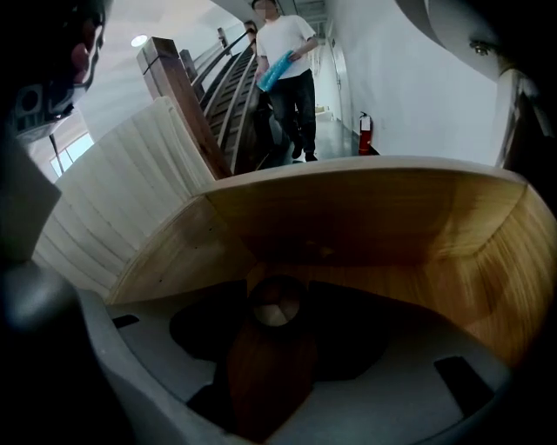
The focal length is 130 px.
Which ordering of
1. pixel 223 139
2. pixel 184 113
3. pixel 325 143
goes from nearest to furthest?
1. pixel 184 113
2. pixel 223 139
3. pixel 325 143

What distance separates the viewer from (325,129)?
2.483 meters

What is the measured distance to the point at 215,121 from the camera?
1.038m

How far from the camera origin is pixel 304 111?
1149 millimetres

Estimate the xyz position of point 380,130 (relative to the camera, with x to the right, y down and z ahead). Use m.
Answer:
(1.037, -0.908, 0.963)

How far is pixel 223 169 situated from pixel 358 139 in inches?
83.55

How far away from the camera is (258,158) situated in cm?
161.6

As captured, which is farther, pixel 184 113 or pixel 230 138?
pixel 230 138

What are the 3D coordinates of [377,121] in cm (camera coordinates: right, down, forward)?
(104.0, -104.3, 97.6)

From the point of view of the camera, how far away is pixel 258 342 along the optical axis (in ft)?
0.238

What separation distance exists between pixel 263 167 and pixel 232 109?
83.6 cm

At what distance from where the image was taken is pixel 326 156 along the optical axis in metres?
1.583

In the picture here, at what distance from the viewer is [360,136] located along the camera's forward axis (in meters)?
1.251

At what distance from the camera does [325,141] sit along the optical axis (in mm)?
1972

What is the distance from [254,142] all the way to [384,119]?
1.450m

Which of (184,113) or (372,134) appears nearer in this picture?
(184,113)

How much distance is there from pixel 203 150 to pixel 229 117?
1.794 feet
